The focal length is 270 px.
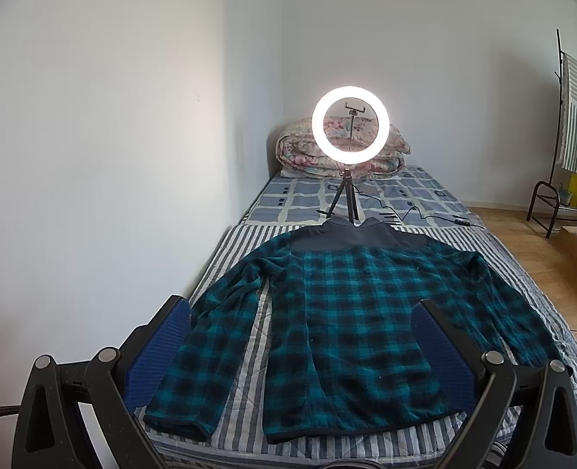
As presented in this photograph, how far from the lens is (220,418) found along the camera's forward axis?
34.1cm

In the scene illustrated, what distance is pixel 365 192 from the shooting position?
1237 millimetres

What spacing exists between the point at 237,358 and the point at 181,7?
749 millimetres

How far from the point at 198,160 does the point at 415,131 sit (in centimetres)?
177.4

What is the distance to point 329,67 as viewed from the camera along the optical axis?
162.6 cm

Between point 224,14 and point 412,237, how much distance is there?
95.5cm

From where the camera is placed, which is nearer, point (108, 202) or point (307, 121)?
point (108, 202)

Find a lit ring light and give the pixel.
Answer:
(351, 126)

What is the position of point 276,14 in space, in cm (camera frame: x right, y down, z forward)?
(-9.1, -139.5, 127.1)

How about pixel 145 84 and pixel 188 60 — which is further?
pixel 188 60

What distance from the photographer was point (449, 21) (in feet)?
4.238

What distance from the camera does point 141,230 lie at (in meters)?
0.446

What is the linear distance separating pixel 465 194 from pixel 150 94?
7.938 feet

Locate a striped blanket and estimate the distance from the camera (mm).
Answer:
(245,366), 436 mm

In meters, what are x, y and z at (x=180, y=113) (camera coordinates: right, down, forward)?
(-0.247, -0.271, 0.525)

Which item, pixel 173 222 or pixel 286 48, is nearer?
pixel 173 222

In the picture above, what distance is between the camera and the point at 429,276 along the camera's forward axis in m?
0.610

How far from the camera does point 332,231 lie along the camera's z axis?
2.698 ft

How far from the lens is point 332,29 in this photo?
1.478 metres
